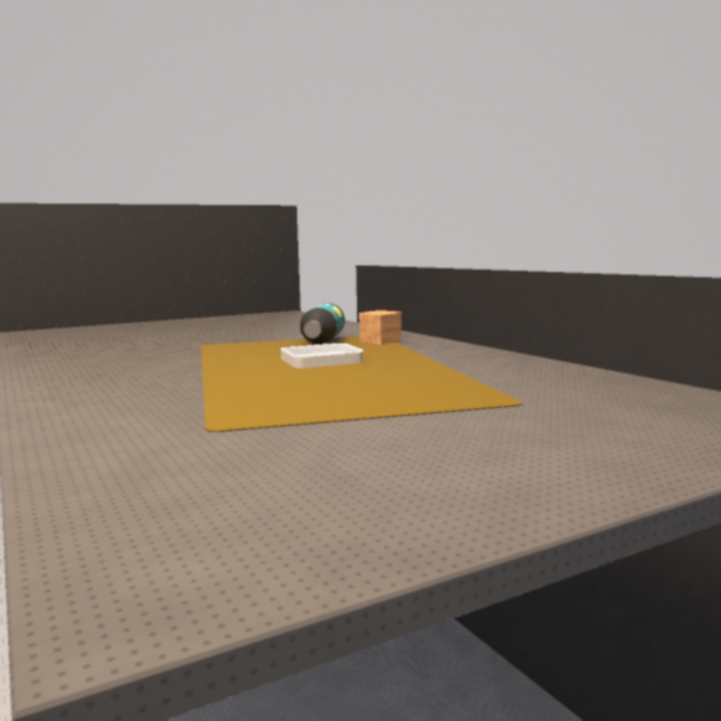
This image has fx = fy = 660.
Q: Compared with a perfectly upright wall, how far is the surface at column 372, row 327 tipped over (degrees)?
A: around 0°
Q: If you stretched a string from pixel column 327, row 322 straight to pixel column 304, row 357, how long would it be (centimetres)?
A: around 21.9 cm
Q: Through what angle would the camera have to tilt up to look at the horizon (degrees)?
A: around 10°
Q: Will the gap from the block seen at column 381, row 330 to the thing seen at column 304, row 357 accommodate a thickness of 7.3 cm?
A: yes
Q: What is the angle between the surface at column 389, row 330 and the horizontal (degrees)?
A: around 90°
